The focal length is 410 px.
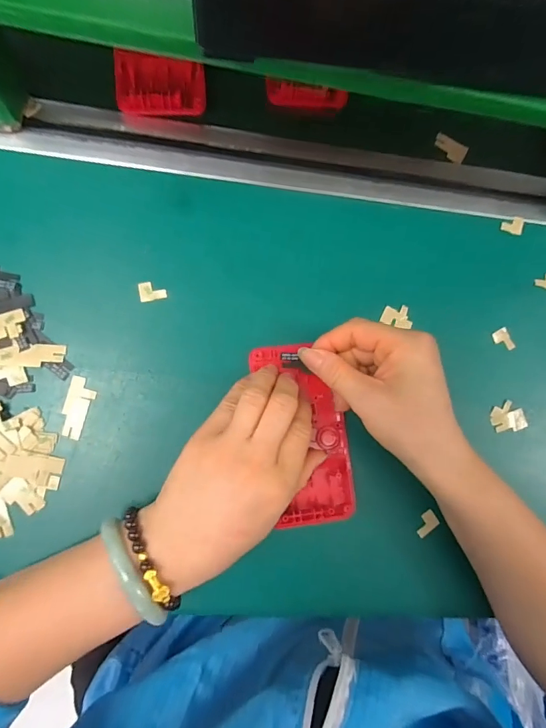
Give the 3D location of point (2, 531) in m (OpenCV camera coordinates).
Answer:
(-0.172, 0.106, 0.260)

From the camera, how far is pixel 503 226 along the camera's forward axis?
33.1cm

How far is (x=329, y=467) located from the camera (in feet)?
0.945

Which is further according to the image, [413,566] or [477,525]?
[413,566]

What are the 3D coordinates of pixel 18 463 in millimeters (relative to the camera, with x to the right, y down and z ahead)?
(-163, 64, 263)

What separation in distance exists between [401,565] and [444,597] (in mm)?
35

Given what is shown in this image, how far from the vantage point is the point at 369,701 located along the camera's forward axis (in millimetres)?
206

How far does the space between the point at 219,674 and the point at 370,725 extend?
131mm

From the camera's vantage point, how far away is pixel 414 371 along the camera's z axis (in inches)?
9.28

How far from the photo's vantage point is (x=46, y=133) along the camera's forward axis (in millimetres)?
290

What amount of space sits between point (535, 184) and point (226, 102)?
266mm

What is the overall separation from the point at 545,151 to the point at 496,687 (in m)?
0.468

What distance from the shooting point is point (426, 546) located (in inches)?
11.58

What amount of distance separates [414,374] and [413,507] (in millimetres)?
119

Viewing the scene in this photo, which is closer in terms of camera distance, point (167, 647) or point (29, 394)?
point (29, 394)

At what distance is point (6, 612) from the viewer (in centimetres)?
22.1

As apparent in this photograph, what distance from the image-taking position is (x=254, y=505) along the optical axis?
0.737 feet

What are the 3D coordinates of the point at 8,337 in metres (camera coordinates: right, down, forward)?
(-0.173, -0.017, 0.269)

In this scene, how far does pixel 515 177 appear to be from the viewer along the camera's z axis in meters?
0.349

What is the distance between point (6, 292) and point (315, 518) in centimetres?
25.6

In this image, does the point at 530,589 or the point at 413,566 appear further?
the point at 413,566

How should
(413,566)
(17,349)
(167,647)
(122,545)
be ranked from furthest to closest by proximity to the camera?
(167,647)
(413,566)
(17,349)
(122,545)

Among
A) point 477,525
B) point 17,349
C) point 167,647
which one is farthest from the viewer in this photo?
point 167,647
